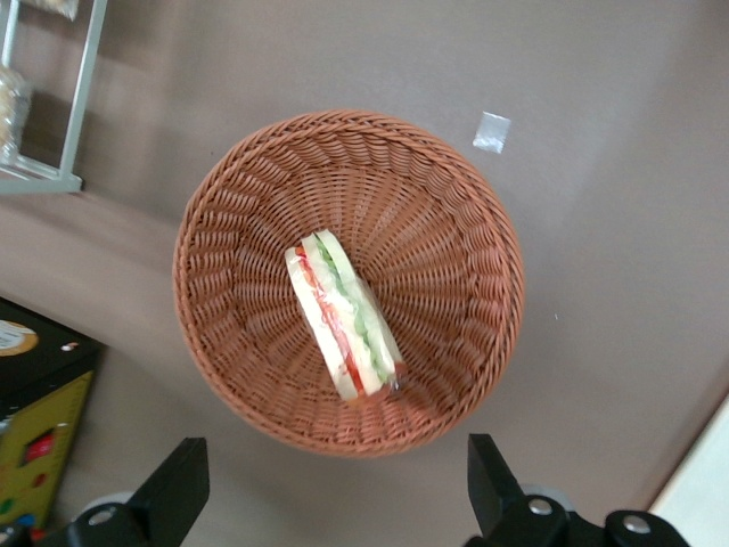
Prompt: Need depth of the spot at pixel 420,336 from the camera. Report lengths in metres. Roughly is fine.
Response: 0.41

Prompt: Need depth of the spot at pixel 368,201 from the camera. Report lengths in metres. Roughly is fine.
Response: 0.39

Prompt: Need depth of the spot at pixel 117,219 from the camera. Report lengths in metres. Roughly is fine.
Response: 0.43

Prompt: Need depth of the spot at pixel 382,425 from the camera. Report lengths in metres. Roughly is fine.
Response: 0.40

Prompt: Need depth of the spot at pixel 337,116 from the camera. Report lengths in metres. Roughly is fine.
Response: 0.34

